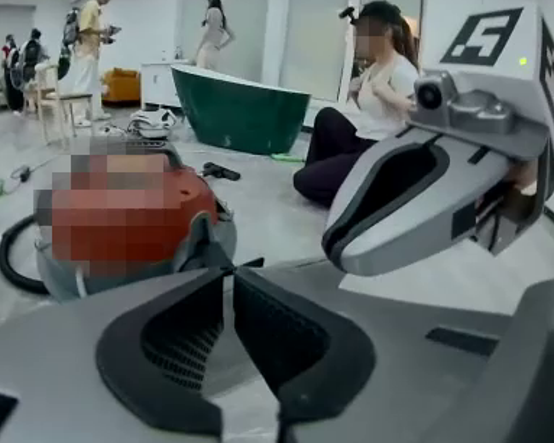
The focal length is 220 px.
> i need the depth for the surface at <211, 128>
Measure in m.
1.582 metres.
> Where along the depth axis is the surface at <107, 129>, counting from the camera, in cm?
158.8 centimetres.
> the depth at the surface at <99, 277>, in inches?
7.2 inches.
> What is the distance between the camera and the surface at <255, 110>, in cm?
143.3 centimetres.
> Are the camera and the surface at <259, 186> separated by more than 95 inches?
Nope.
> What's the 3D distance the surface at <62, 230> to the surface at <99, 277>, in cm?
6.1 centimetres.
